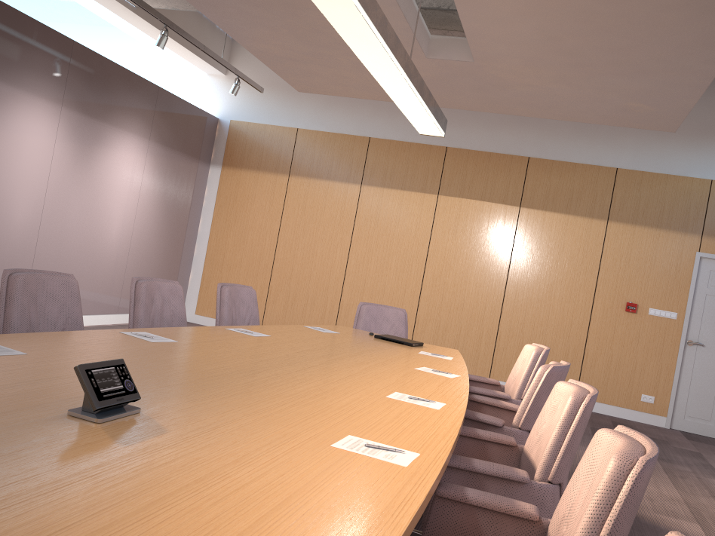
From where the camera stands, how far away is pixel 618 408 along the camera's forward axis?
8.18m

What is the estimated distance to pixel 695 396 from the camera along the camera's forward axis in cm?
798

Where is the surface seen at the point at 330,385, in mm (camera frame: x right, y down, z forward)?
(-114, 503, 2868)

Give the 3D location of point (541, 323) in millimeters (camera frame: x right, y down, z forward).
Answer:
(2342, 708, 8474)

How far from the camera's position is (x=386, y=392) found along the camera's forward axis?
294 centimetres

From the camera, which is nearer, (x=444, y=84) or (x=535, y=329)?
(x=444, y=84)

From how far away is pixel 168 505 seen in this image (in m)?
1.32

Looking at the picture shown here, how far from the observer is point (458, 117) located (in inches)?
350

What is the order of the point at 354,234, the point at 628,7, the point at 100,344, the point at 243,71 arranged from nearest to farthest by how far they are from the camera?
the point at 100,344 → the point at 628,7 → the point at 354,234 → the point at 243,71

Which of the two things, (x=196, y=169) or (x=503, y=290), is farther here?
(x=196, y=169)

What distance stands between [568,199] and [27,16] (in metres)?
6.35

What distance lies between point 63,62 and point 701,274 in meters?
7.57

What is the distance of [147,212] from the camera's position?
8.65m

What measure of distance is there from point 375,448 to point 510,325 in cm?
687

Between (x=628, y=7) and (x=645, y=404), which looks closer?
(x=628, y=7)

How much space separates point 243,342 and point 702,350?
21.2ft

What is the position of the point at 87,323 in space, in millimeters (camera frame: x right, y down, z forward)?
(-3184, 648, 7921)

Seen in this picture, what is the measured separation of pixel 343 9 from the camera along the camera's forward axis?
2.99m

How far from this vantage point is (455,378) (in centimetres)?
372

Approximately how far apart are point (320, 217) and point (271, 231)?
76cm

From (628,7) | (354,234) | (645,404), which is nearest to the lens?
(628,7)

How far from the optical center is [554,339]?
8.42 meters

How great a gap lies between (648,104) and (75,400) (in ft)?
17.7
